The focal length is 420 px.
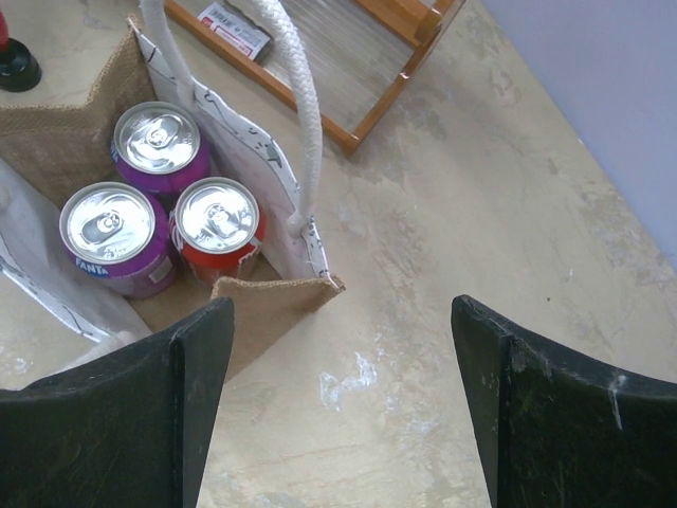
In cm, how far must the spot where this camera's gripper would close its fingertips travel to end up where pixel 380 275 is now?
27.6

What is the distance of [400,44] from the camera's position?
0.500 metres

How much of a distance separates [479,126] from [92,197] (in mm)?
424

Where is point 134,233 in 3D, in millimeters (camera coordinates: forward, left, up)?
(261, 133, 17)

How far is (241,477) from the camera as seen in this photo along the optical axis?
1.137ft

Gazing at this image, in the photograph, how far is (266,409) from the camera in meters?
0.365

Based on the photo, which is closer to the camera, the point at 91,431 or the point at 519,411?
the point at 91,431

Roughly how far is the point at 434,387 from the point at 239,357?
19.3 cm

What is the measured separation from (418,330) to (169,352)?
1.142 feet

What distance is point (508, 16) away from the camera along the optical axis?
0.544 metres

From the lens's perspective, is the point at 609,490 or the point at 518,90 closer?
the point at 609,490

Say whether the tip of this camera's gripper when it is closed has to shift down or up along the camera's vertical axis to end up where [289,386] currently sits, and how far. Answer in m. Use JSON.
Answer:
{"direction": "down", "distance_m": 0.099}

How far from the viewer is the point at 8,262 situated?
222 mm

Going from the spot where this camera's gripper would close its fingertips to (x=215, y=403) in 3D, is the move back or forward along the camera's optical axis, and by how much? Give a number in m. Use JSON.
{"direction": "back", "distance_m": 0.021}

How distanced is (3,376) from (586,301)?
0.576 metres

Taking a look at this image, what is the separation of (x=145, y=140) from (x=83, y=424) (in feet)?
0.832

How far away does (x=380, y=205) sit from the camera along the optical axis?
17.41 inches

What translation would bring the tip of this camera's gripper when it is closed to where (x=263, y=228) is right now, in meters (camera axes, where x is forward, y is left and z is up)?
(0.145, 0.057, 0.038)

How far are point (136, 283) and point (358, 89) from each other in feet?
1.048

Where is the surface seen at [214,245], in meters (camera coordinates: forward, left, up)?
(0.271, 0.086, 0.010)

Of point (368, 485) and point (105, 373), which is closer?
point (105, 373)

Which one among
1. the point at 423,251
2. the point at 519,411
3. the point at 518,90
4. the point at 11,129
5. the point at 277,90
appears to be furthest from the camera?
the point at 518,90

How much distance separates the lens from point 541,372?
0.270 ft

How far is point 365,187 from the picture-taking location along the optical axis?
1.453 feet

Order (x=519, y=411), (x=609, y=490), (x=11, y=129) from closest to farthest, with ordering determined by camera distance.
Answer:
(x=609, y=490)
(x=519, y=411)
(x=11, y=129)

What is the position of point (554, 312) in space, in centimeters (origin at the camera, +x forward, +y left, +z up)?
(47.0, -23.8, -6.0)

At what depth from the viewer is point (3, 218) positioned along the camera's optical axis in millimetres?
237
